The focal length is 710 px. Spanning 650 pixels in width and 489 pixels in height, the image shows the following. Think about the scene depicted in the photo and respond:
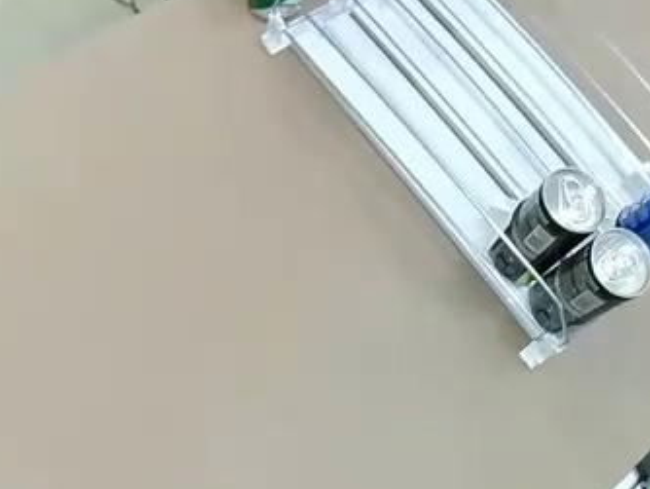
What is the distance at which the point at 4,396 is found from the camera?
1.638 feet

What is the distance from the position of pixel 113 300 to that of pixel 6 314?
0.294 feet

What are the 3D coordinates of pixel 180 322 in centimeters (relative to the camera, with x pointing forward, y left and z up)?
(53.8, 11.3, -5.9)

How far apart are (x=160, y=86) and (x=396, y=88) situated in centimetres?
21.1

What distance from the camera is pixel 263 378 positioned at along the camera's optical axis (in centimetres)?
53.1

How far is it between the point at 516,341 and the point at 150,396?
300 millimetres

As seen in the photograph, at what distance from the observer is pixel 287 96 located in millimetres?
620

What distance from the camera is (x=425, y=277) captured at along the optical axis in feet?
1.895

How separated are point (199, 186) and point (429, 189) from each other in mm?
194

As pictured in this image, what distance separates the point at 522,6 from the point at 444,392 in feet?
1.371

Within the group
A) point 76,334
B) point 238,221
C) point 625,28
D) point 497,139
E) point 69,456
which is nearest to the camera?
point 69,456

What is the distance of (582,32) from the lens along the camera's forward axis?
0.702 meters

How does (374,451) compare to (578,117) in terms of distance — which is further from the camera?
(578,117)

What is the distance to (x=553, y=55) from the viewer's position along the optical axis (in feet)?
2.241

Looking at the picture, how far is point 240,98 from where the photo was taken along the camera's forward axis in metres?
0.613

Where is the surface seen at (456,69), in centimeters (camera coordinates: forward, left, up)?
(65.0, -12.2, 16.8)

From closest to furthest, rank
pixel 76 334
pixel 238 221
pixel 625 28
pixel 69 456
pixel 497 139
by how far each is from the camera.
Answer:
pixel 69 456 → pixel 76 334 → pixel 238 221 → pixel 497 139 → pixel 625 28

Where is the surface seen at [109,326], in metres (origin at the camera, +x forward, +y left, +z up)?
(0.530, 0.168, -0.061)

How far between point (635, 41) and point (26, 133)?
629mm

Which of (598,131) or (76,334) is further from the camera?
(598,131)

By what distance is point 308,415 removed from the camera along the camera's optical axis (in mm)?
526

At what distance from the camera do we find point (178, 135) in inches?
23.34
